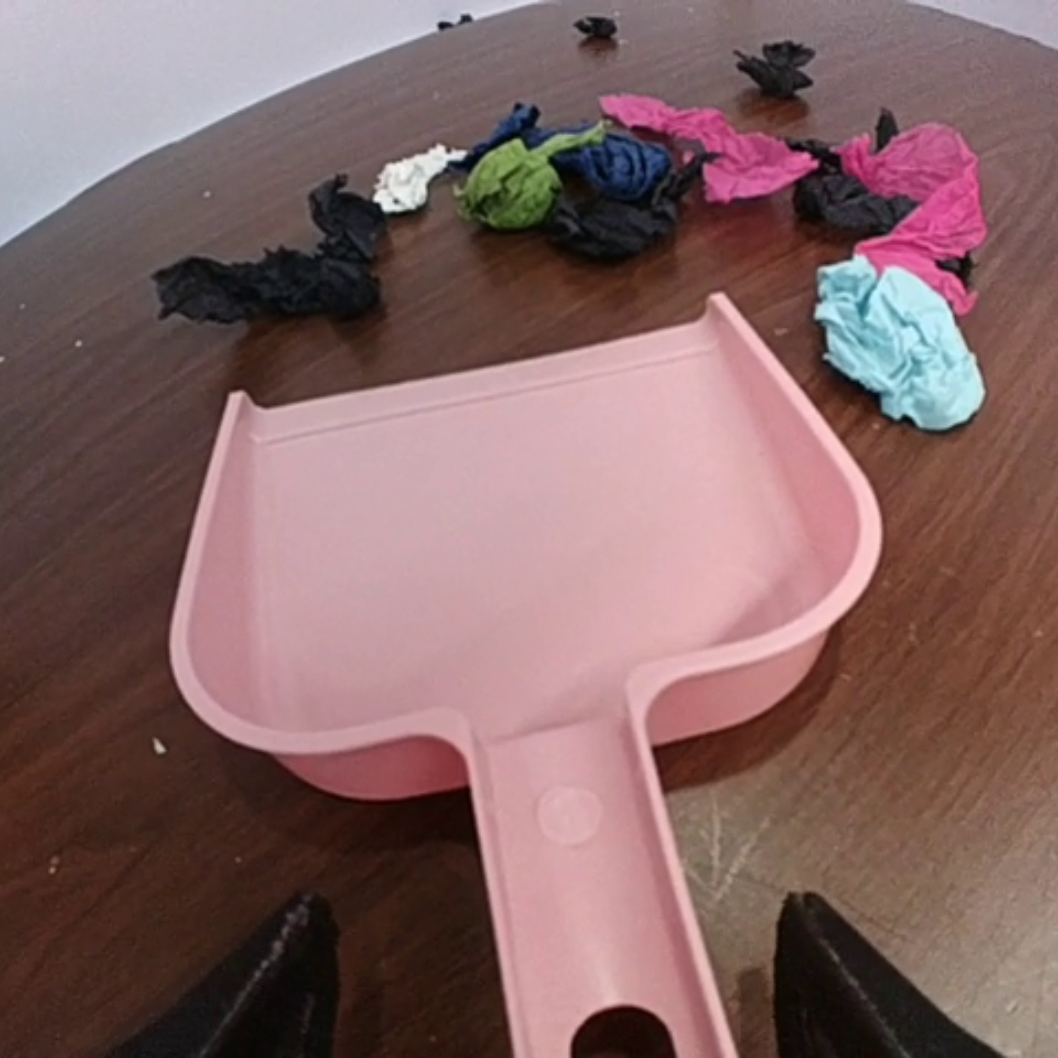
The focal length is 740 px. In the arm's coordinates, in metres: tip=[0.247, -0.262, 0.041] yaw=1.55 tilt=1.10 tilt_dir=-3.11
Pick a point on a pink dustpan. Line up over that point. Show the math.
Pink dustpan: pixel (501, 578)
Spot straight below the gripper: (555, 936)
Offset right in the picture ~ -0.016 m
Offset up in the picture ~ 0.082 m
Picture right, in the arm's axes = (cos(yaw), sin(yaw)) = (cos(1.55), sin(1.55)) = (0.021, 1.000)
Picture up, in the arm's axes = (-sin(yaw), cos(yaw)) = (-1.000, 0.021)
Move = offset right * picture right + offset up * picture up = -0.016 * (0.021, 1.000) + 0.082 * (-1.000, 0.021) = (-0.082, -0.014) m
New position = tip + move = (0.247, -0.262) + (-0.082, -0.014) = (0.165, -0.276) m
Distance to move = sqrt((-0.082)**2 + (-0.014)**2) = 0.083 m
Already lined up (within 0.02 m)? 0.083 >= 0.02, so no
